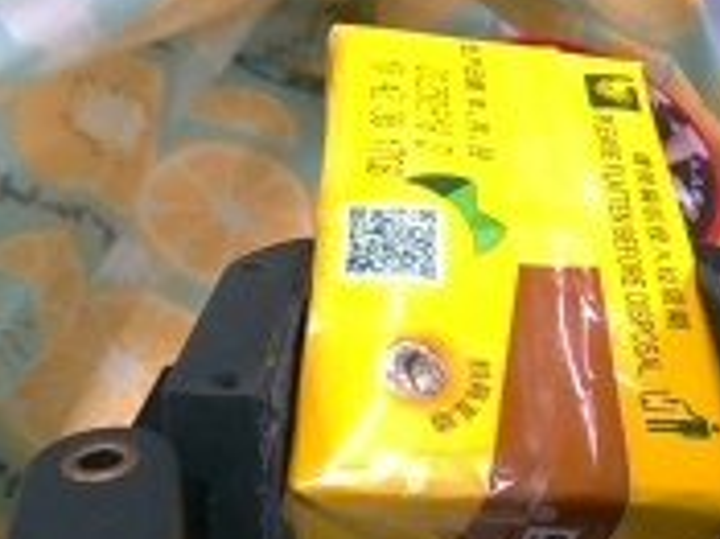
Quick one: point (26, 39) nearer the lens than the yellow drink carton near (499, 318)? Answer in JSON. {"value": false}
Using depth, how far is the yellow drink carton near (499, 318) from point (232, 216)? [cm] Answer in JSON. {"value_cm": 16}
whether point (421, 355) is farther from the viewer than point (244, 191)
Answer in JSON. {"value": false}
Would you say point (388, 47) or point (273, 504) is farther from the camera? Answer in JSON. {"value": "point (388, 47)"}
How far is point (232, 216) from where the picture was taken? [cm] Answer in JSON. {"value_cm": 24}
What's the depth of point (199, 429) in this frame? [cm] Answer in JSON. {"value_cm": 7}
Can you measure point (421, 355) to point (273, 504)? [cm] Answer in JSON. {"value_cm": 2}
